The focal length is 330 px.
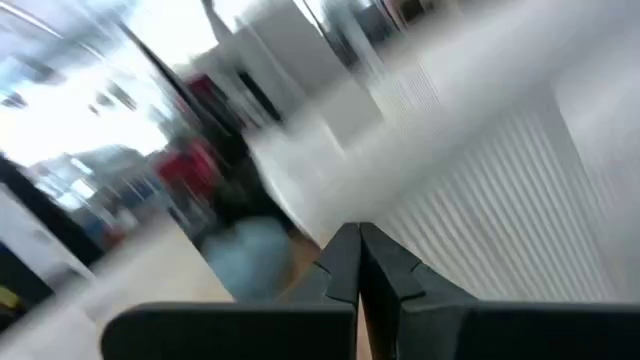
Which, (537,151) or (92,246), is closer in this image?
(537,151)

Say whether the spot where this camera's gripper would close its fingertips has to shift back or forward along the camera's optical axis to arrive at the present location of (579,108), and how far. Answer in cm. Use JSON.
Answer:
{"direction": "forward", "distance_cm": 2.7}

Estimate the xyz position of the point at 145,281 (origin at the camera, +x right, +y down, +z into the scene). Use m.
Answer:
(-0.244, 0.138, 0.437)

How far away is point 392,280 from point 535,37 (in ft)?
0.415

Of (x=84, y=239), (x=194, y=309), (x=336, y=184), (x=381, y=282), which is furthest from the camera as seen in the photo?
(x=84, y=239)

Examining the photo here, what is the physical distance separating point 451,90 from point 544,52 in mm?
43

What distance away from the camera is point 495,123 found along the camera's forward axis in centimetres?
13.3

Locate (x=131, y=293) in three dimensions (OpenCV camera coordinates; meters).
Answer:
(-0.263, 0.154, 0.436)

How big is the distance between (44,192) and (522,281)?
32.65 inches

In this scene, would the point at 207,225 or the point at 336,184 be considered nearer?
the point at 336,184

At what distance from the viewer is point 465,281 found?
0.140 metres

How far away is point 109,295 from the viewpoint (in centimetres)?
44.4

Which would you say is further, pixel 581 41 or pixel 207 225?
pixel 207 225

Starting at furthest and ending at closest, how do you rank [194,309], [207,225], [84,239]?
[207,225] > [84,239] > [194,309]

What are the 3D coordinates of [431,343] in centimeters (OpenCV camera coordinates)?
(1.6, 2.4, 4.7)

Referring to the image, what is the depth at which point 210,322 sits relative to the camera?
33 millimetres

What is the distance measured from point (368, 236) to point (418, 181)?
0.053 meters

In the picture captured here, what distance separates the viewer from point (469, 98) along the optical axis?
13.0 cm

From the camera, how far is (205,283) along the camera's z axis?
1.353ft

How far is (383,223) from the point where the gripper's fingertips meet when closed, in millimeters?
27

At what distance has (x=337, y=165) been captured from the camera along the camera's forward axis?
0.422ft

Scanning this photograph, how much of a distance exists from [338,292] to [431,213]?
86mm

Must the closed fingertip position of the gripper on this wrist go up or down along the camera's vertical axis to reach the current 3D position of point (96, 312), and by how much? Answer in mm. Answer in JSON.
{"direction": "down", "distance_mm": 163}

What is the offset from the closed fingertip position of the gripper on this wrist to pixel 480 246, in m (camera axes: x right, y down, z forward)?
(0.058, 0.010, 0.030)

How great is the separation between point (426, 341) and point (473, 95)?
0.110 metres

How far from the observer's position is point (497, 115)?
0.132 metres

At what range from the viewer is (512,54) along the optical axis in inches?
5.15
